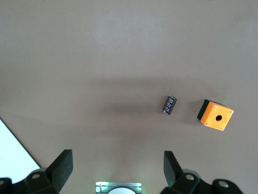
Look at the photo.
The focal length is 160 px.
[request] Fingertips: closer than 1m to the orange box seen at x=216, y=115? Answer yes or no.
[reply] yes
